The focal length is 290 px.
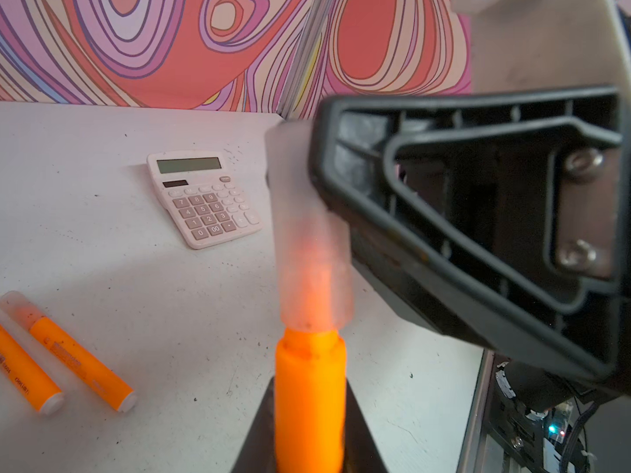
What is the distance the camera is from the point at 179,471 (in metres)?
0.215

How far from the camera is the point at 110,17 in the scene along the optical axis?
463 mm

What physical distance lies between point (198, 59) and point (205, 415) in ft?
2.087

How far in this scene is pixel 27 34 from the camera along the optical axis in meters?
0.404

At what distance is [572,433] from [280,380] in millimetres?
518

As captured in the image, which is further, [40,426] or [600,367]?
[40,426]

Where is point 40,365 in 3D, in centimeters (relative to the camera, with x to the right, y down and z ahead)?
(-21.1, 9.2, 22.1)

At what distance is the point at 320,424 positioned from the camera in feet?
0.204

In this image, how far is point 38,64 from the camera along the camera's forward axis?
1.411ft

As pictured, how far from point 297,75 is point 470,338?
892 millimetres

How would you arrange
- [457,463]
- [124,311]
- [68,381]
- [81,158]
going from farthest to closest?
[81,158] > [457,463] > [124,311] > [68,381]

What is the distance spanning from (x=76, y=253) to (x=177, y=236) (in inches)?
4.01

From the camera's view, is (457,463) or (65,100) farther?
(65,100)

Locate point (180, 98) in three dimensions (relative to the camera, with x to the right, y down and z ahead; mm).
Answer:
(-299, -287, 633)

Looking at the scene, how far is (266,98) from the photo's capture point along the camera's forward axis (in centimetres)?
82.0

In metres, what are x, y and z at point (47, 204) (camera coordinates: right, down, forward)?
(-0.298, -0.034, 0.315)

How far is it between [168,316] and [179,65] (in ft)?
1.722

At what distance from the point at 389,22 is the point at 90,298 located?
0.767m

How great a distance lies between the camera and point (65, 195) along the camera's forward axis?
334 millimetres

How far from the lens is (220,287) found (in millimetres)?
338

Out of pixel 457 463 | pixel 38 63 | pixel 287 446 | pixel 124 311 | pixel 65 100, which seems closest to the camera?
pixel 287 446

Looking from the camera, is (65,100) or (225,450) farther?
(65,100)

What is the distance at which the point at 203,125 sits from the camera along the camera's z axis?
1.968ft
